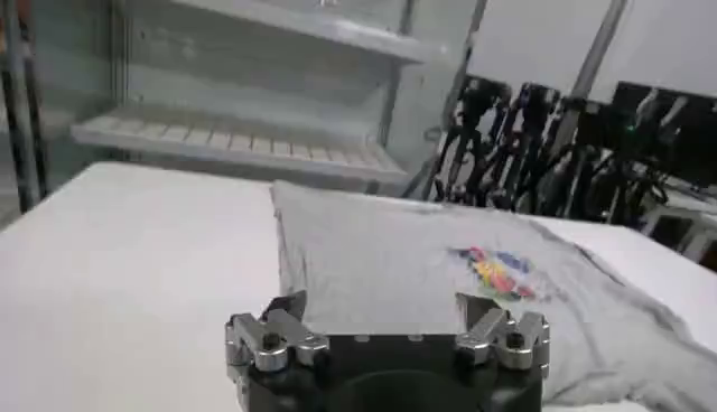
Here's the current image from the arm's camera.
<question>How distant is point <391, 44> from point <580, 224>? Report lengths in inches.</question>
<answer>25.8</answer>
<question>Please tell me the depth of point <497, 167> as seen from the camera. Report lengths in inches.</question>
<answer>53.6</answer>
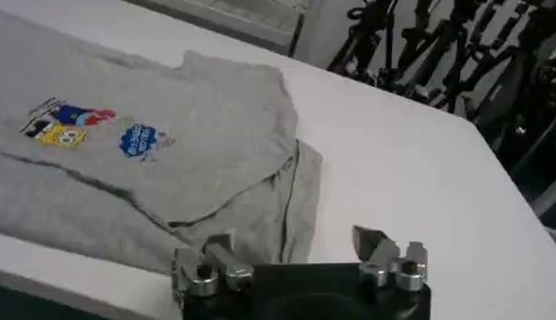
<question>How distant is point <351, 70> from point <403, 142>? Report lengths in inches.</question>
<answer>26.5</answer>
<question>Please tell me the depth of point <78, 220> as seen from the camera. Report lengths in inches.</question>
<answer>10.5</answer>
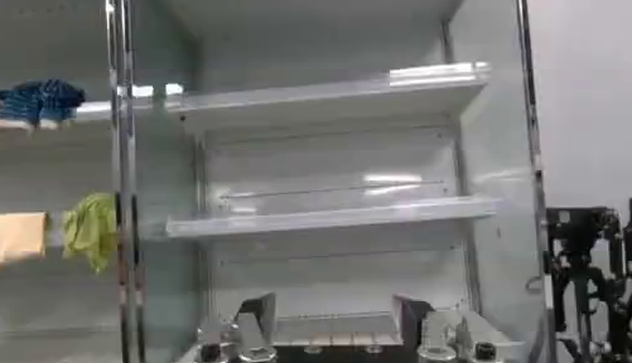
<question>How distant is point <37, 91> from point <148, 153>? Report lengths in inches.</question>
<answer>14.4</answer>
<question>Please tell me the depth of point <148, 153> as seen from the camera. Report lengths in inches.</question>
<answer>42.6</answer>
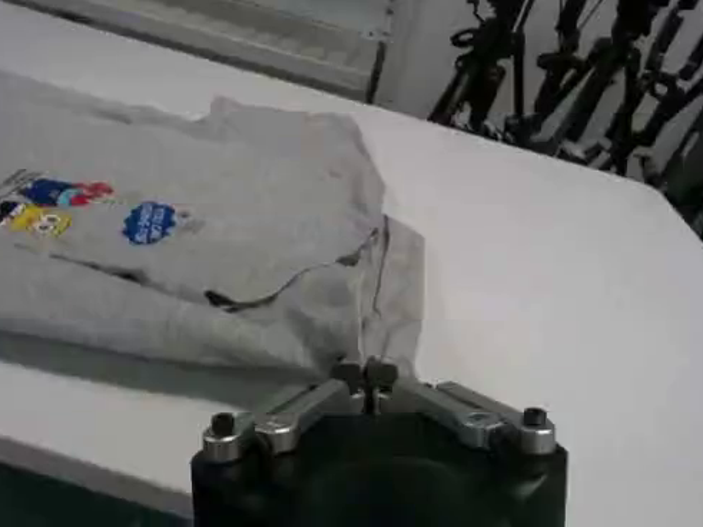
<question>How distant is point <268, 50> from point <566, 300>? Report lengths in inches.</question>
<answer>34.7</answer>
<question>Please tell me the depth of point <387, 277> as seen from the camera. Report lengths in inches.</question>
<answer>14.5</answer>
